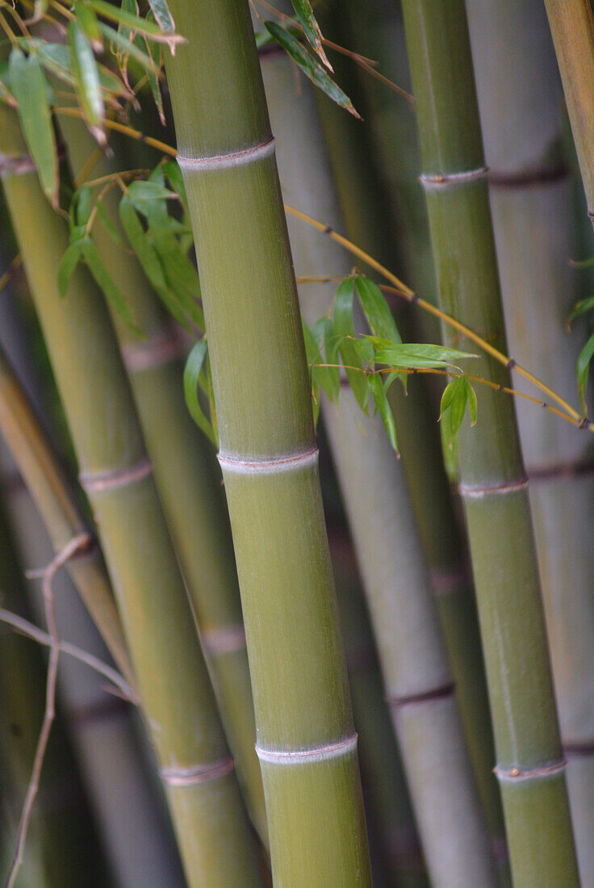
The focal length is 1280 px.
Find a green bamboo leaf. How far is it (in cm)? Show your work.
Location: (35, 118)
Edges: (18, 49), (55, 205)
Apparent size = sqrt((55 - 18)**2 + (205 - 49)**2) = 160 px
True size ~ 9.6 cm
Depth = focal length * true size / apparent size = 1280 * 9.6 / 160 = 76.8 cm
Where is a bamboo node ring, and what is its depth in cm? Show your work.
Location: (308, 753)
Edges: (259, 758), (356, 745)
Apparent size = sqrt((356 - 259)**2 + (758 - 745)**2) = 98 px
True size ~ 6.8 cm
Depth = focal length * true size / apparent size = 1280 * 6.8 / 98 = 88.8 cm
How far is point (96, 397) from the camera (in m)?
1.061
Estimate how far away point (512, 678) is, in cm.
107.0
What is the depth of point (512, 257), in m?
1.137
